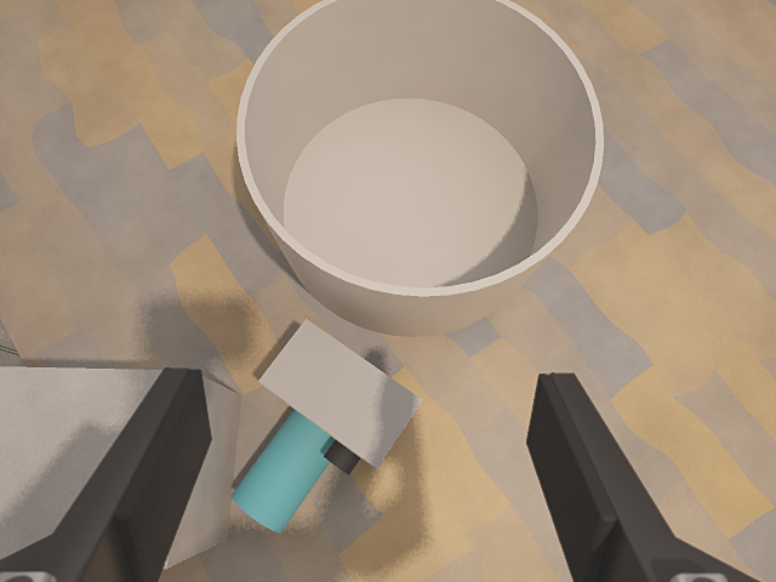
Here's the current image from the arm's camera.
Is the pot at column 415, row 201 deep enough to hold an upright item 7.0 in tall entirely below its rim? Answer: No.
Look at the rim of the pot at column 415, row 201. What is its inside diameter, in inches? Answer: 6.2 in.
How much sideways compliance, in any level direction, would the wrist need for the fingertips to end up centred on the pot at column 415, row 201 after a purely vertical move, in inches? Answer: 5.4 in.
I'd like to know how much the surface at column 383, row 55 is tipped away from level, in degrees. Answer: 88°.
